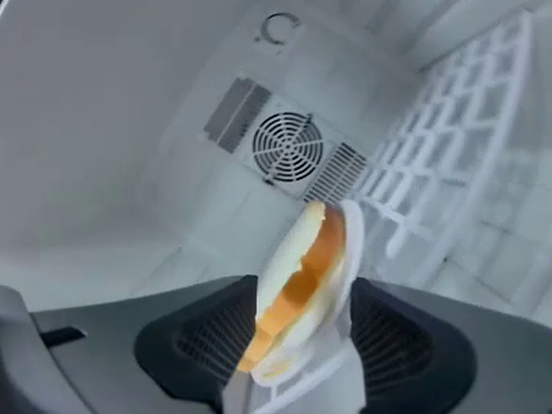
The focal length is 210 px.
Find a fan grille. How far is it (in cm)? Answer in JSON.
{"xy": [286, 142], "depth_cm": 23.2}
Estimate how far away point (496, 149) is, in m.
0.081
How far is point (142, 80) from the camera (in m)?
0.148
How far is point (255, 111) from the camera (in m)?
0.235
